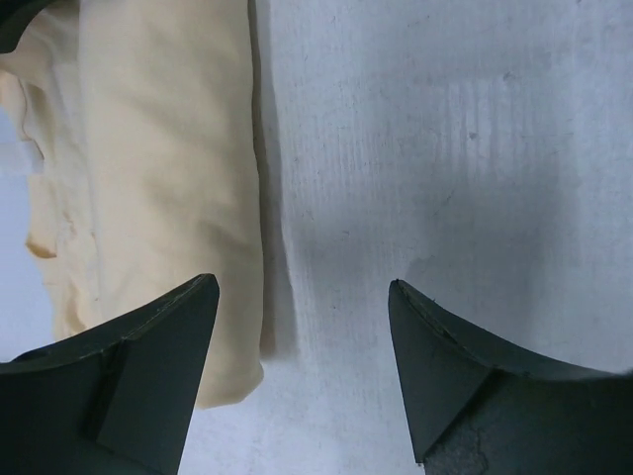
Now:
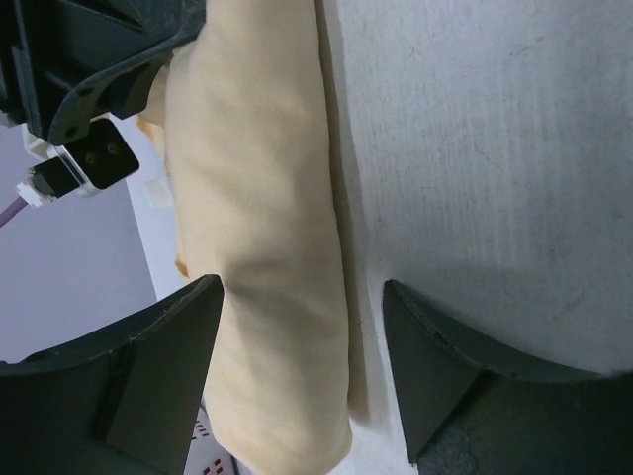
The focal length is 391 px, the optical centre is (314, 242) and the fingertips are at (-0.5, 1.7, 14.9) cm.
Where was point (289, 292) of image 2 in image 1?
[219, 220]
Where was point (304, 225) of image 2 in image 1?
[234, 158]
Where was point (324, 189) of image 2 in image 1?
[249, 131]
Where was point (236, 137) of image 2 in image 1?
[174, 69]
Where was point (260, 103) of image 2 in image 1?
[200, 41]
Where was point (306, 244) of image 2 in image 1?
[235, 176]
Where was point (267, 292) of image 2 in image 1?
[198, 221]
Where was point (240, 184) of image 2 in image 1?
[176, 116]
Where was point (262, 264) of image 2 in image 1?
[195, 191]
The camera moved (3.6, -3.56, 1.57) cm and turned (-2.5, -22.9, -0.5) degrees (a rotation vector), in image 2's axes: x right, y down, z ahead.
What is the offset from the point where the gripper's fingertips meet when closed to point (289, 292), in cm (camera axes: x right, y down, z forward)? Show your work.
Same point in image 1: (219, 220)
Lens distortion: small
With the camera's turn undone = (219, 220) rotated by (2.5, 22.9, 0.5) degrees = (378, 203)
Shift in x = 378 - 289 = 89 px
Pixels from centre = 378 - 314 = 64 px
Depth = (focal length × move right - pixels from centre × move ahead) / shift = (391 × 3.6 - 64 × 1.57) / 89 = (1407.6 - 100.48) / 89 = 1307.12 / 89 = 14.7 cm
Right of the camera = (x - centre x) × depth / focal length = (289 - 314) × 14.7 / 391 = -0.9 cm
Down from the camera = (y - centre y) × depth / focal length = (292 - 242) × 14.7 / 391 = 1.9 cm
Offset = (right, down, depth) - fingertips = (-0.9, 1.9, 14.7) - (-0.5, 1.7, 14.9) = (-0.4, 0.2, -0.2) cm
Between the fingers? yes
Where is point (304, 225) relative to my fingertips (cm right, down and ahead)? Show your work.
Same point in image 1: (234, 158)
Lens distortion: small
With the camera's turn undone = (234, 158) rotated by (2.5, 22.9, 0.5) degrees = (393, 140)
Shift in x = 393 - 304 = 89 px
Pixels from centre = 393 - 314 = 79 px
Depth = (focal length × move right - pixels from centre × move ahead) / shift = (391 × 3.6 - 79 × 1.57) / 89 = (1407.6 - 124.03) / 89 = 1283.57 / 89 = 14.4 cm
Right of the camera = (x - centre x) × depth / focal length = (304 - 314) × 14.4 / 391 = -0.4 cm
Down from the camera = (y - centre y) × depth / focal length = (225 - 242) × 14.4 / 391 = -0.6 cm
Offset = (right, down, depth) - fingertips = (-0.4, -0.6, 14.4) - (-0.5, 1.7, 14.9) = (0.1, -2.3, -0.5) cm
Between the fingers? no
